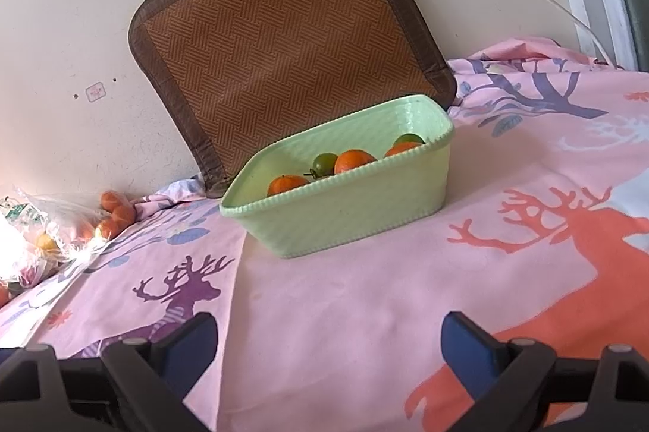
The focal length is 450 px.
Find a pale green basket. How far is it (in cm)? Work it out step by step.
Pixel: (372, 199)
Edge pixels: (233, 218), (449, 144)
Apparent size = √((449 − 233)² + (218 − 144)²) = 228 px
Real size ≈ 14.3 cm
Distance from the camera = focal length × real size ÷ apparent size = 450 × 14.3 ÷ 228 = 28.2 cm
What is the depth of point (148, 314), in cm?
31.5
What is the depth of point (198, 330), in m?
0.123
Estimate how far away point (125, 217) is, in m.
0.624
